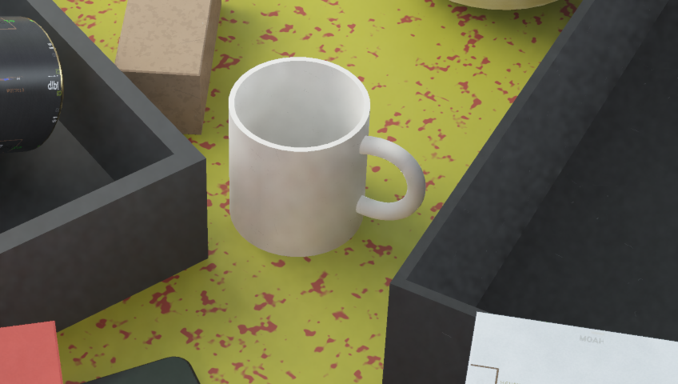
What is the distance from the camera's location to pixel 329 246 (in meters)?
1.030

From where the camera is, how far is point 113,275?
3.232ft

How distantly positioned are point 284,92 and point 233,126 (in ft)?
0.192

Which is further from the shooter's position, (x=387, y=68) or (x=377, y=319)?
(x=387, y=68)

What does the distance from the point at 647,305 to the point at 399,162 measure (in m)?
0.154

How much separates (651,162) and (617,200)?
0.128 feet

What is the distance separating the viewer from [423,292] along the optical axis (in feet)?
2.790

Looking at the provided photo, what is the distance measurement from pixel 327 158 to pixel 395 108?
14.6 centimetres

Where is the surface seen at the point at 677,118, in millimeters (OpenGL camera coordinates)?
(201, 44, -1117)

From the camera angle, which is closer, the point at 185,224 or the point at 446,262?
the point at 446,262

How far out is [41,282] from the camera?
95.3cm

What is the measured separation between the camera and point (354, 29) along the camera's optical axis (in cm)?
117.1

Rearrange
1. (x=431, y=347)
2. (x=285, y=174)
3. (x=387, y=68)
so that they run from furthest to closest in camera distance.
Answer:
(x=387, y=68) > (x=285, y=174) > (x=431, y=347)

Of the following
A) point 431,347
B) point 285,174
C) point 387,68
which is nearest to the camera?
point 431,347

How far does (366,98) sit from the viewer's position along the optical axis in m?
1.005

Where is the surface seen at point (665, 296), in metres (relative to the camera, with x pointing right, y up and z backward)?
(0.176, -0.056, -1.013)

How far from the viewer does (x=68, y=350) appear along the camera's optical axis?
976 millimetres

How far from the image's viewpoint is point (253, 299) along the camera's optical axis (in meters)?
1.006

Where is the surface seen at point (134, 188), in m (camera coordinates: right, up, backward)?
(-0.104, 0.002, -0.956)

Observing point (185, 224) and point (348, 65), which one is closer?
point (185, 224)

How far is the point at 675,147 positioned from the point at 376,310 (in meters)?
0.219

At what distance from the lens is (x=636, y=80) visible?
3.741 feet

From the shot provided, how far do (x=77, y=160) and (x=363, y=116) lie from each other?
181mm
